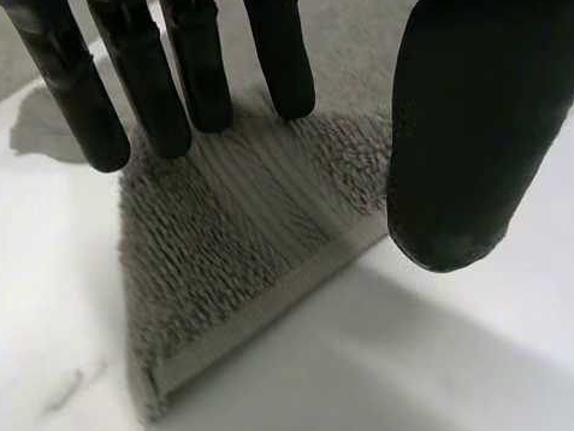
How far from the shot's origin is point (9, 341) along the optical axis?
0.207 m

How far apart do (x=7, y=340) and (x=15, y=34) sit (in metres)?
0.537

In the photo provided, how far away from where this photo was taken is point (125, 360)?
0.557 feet

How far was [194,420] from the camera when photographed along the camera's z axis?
0.468 feet

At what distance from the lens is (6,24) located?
583 mm

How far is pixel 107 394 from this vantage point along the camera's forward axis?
0.163 m

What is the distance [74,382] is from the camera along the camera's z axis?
0.568 feet

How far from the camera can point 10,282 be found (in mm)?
244

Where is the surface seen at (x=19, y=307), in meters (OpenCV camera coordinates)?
(-0.130, 0.045, 0.223)

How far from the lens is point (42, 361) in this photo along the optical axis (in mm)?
188

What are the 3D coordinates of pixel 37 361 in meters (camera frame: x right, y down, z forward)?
(-0.102, 0.060, 0.190)

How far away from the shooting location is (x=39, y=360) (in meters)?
0.189

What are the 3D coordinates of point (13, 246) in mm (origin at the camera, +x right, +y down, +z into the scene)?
(-161, 18, 270)
